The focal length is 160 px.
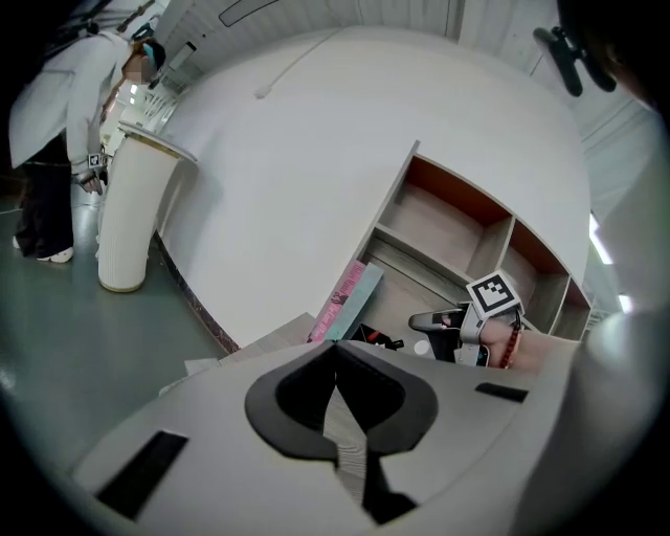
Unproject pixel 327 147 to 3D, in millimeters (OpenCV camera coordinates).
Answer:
(-27, -453, 513)

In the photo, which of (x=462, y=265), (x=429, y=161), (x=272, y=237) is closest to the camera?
(x=429, y=161)

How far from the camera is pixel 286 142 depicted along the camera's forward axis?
22.08 inches

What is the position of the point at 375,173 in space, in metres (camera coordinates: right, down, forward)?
(0.136, -0.310, 0.469)

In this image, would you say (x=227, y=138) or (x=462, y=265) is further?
(x=227, y=138)

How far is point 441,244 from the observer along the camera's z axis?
0.42 m

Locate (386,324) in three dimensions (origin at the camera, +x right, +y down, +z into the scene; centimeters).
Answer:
(16.2, 17.6, 45.7)

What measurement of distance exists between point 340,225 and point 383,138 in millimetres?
362

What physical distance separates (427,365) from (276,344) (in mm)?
324

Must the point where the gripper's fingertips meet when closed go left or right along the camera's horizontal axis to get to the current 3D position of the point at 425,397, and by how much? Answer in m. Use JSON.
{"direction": "right", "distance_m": 0.025}

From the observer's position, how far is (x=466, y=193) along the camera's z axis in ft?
1.04

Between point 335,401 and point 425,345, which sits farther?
point 425,345

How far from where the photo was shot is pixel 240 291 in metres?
0.60

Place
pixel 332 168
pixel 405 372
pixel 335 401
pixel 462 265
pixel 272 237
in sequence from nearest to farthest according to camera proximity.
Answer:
pixel 405 372 → pixel 335 401 → pixel 462 265 → pixel 332 168 → pixel 272 237

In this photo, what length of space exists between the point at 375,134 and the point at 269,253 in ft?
1.94

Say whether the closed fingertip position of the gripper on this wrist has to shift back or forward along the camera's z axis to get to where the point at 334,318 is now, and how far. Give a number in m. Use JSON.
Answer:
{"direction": "forward", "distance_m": 0.218}

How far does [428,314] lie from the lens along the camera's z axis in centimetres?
25.2

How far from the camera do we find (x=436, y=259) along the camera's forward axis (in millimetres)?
307

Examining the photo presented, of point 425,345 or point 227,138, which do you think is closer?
point 425,345

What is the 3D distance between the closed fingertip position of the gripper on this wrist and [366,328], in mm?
275

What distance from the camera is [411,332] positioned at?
0.44 m

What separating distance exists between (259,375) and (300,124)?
0.84 meters

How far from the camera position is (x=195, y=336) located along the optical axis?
627 mm

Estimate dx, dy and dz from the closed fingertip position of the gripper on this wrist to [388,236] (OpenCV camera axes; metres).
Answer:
(0.119, -0.125, 0.243)

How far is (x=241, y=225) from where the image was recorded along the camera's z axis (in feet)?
1.99

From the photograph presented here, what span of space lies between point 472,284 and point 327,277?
1.274ft

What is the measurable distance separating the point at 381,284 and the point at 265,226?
1.547 ft
